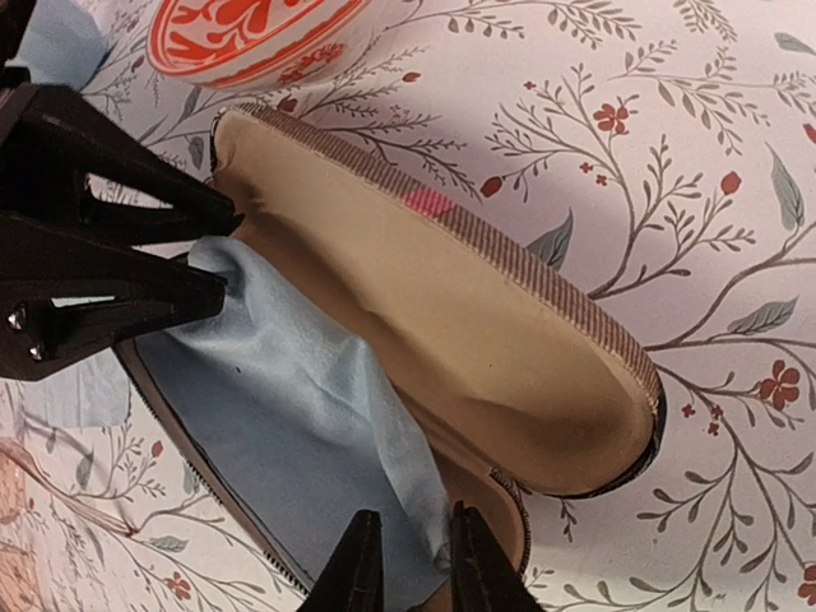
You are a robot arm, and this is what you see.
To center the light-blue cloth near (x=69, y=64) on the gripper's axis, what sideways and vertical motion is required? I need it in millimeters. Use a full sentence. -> The alignment correction needed for the light-blue cloth near (x=69, y=64) in gripper coordinates is 271 mm left and 159 mm up.
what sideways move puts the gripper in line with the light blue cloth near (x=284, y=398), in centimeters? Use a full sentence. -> The arm's lateral step to align the jaws with the light blue cloth near (x=284, y=398) is 3.8 cm left.
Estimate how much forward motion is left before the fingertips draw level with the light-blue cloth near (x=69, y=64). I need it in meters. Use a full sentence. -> The remaining forward travel before the fingers are even with the light-blue cloth near (x=69, y=64) is 0.232 m.
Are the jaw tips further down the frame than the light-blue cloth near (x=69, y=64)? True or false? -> True.
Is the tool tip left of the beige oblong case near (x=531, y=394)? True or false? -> True
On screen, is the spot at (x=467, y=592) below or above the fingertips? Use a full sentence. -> In the image, the spot at (x=467, y=592) is below the fingertips.
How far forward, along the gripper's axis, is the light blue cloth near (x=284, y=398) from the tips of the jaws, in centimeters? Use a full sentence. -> Moving straight along its axis, the tool tip reaches the level of the light blue cloth near (x=284, y=398) after 3.7 cm.
